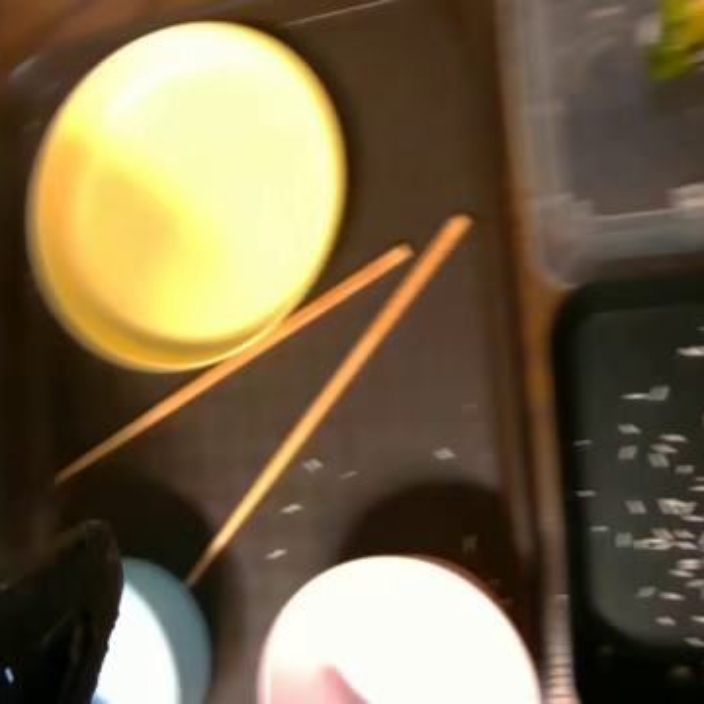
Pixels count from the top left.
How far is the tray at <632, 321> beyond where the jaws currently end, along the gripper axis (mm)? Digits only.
201

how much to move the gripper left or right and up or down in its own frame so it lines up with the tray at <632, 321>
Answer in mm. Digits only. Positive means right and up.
95, -39

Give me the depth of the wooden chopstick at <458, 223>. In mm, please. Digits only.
315

